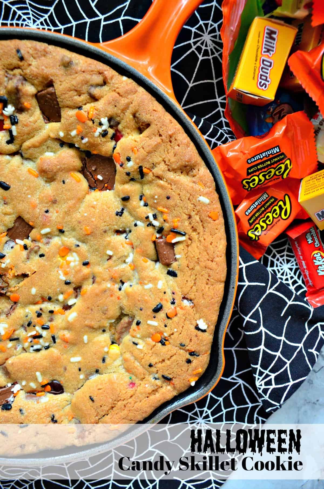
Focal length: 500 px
### Is the reese's miniature wrapper @ 269,157's width under 7 centimetres? Reply YES or NO.
YES

### Need depth of the reese's miniature wrapper @ 269,157 from the camera. Give it in centimetres. Roughly is fine. Don't use digits.
thirty-three centimetres

### Give me the depth of the melted chocolate piece @ 49,105. Give it in centimetres. Roughly is fine. Don't use digits.
twenty-eight centimetres

### How long is the melted chocolate piece @ 49,105 in reality in centimetres? Roughly is fine. Don't use digits.
two centimetres

